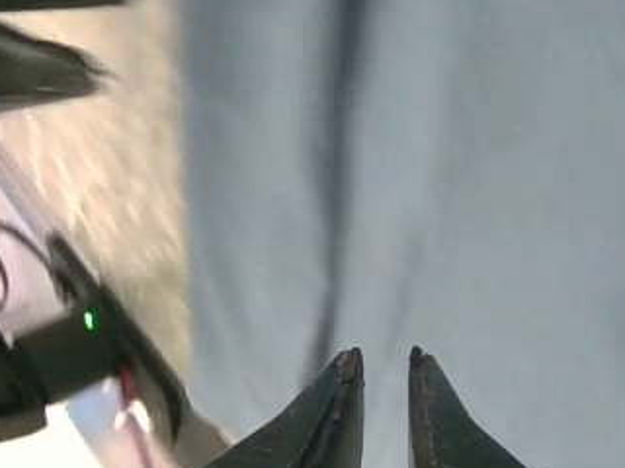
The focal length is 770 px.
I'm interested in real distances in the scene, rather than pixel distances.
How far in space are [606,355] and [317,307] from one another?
14.4cm

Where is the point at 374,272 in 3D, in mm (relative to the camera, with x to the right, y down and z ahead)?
(21, 13, 259)

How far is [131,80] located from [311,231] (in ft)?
0.475

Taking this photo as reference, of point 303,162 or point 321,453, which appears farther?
point 303,162

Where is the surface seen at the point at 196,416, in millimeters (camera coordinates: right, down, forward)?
(-79, 126, 537)

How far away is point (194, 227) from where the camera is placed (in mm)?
390

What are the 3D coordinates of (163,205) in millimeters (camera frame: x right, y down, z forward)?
(-77, -14, 414)

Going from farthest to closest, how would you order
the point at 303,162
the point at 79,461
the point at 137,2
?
the point at 79,461
the point at 137,2
the point at 303,162

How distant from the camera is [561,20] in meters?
0.155

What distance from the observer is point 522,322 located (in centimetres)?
20.2

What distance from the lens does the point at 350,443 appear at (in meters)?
0.125

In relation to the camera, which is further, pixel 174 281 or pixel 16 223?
pixel 16 223

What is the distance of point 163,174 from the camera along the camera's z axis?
39.5 cm

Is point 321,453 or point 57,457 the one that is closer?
point 321,453

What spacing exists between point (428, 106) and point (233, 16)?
0.099 m

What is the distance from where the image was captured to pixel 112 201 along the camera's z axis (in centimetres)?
49.4

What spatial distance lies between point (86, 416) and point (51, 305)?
0.430 feet

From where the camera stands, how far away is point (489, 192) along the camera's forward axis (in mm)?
194

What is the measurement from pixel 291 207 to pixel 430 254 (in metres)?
0.078

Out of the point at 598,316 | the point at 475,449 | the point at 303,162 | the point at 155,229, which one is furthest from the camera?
the point at 155,229

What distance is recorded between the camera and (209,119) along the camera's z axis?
1.055 feet

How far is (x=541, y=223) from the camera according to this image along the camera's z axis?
0.596 ft

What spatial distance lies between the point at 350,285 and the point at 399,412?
52 millimetres
